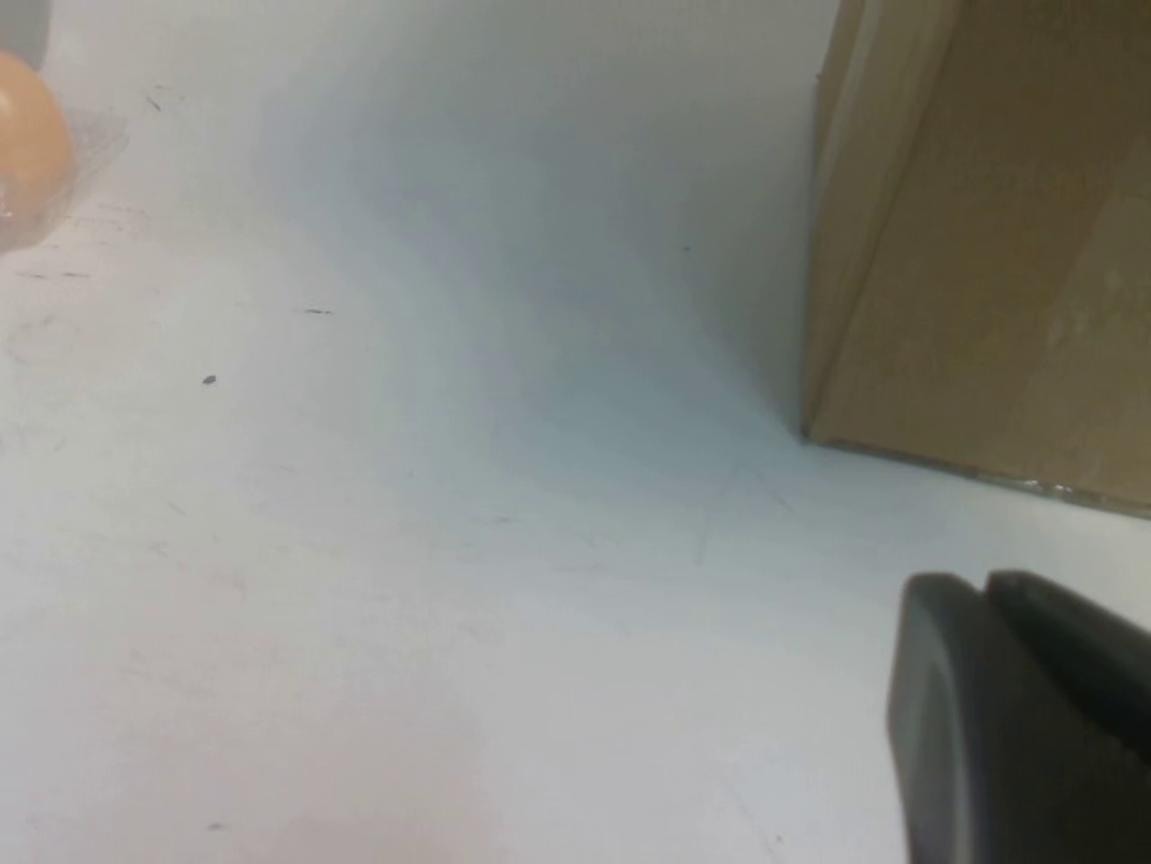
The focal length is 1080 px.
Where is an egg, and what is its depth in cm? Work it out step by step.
Pixel: (38, 162)
Edges: (36, 74), (36, 238)
Size in pixels = 238 - 74 = 164 px
Physical size ~ 5.8 cm
Distance = focal length * physical size / size in pixels = 1080 * 5.8 / 164 = 38.2 cm
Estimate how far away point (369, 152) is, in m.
0.437
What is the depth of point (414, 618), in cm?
27.0
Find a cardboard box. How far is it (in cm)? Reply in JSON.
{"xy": [981, 301], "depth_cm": 29.9}
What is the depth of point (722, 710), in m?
0.257
